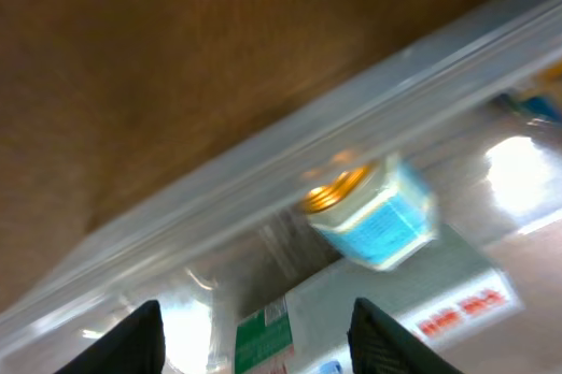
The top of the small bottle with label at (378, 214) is 47 mm above the tabletop.
